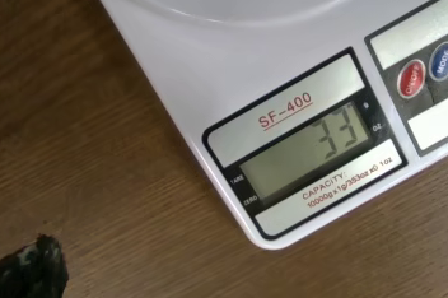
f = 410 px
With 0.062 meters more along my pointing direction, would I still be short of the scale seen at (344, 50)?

yes

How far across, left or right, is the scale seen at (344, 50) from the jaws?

Estimate: 3.1 centimeters to the right.

